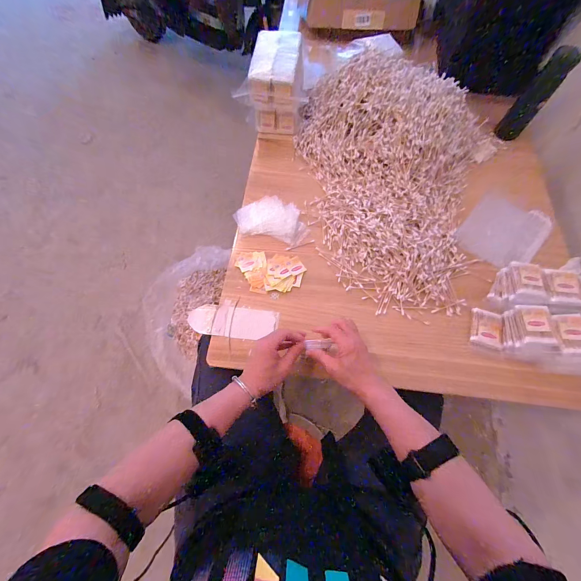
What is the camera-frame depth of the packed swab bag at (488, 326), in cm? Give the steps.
Edges: (486, 310), (486, 348)
True span across the view ≈ 7.6 cm
Span in pixels = 348 − 310 = 38 px
Focal length ≈ 260 px
Distance from the camera = focal length × true span / span in pixels = 260 × 7.6 / 38 = 52.0 cm
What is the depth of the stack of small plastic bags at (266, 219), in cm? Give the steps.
Edges: (234, 214), (308, 234)
True span across the view ≈ 18.7 cm
Span in pixels = √((308 − 234)² + (234 − 214)²) = 77 px
Distance from the camera = focal length × true span / span in pixels = 260 × 18.7 / 77 = 63.1 cm
